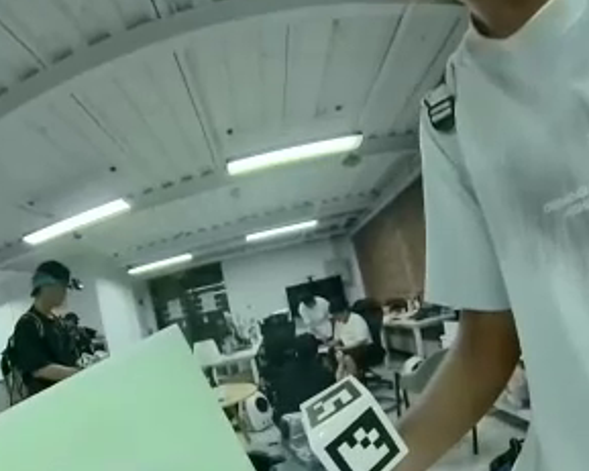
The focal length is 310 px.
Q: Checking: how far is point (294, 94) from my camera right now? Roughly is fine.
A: about 106 inches
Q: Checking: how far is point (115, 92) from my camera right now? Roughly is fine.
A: about 76 inches
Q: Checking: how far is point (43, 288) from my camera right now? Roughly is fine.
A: about 50 inches
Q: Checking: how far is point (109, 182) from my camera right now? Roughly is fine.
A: about 114 inches
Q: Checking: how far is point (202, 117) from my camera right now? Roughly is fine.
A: about 101 inches
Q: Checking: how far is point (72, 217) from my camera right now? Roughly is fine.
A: about 97 inches
